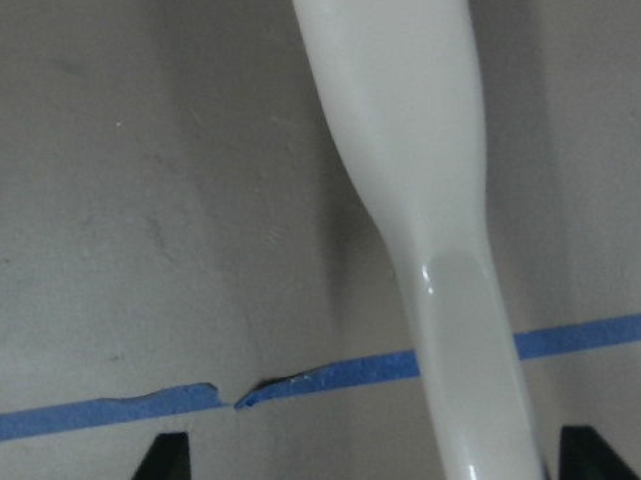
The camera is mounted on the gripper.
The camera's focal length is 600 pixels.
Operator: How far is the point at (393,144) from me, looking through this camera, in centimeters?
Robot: 13.6
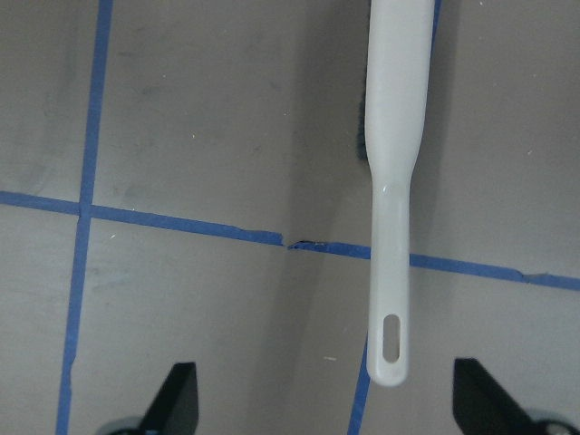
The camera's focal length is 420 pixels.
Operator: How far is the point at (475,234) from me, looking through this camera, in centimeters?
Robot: 32.8
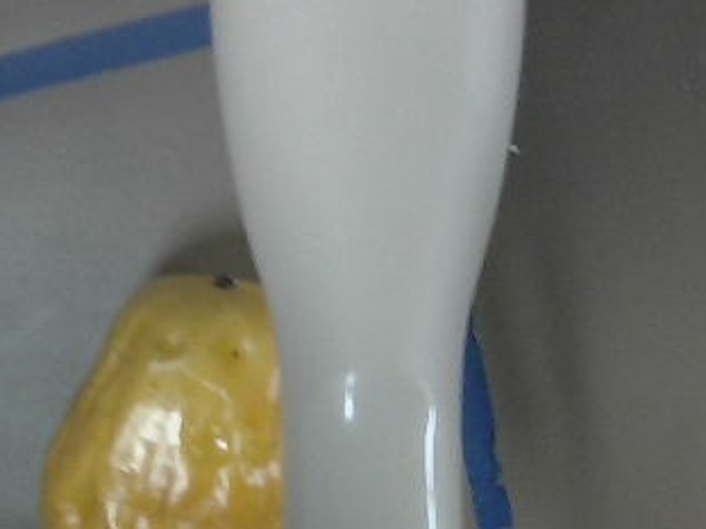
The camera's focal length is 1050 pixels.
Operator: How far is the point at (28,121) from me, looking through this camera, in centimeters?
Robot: 25.0
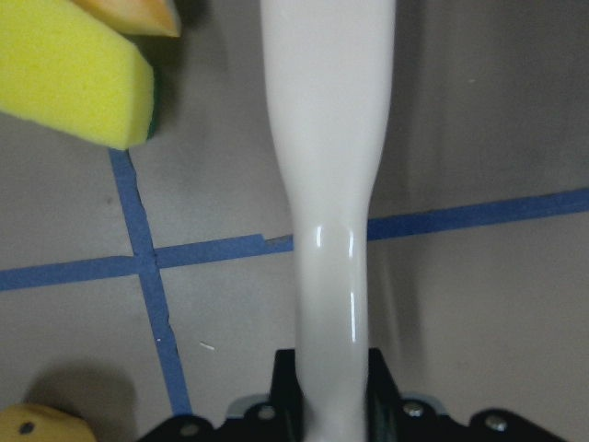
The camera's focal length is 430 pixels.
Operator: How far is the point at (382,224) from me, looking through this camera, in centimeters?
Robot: 18.7
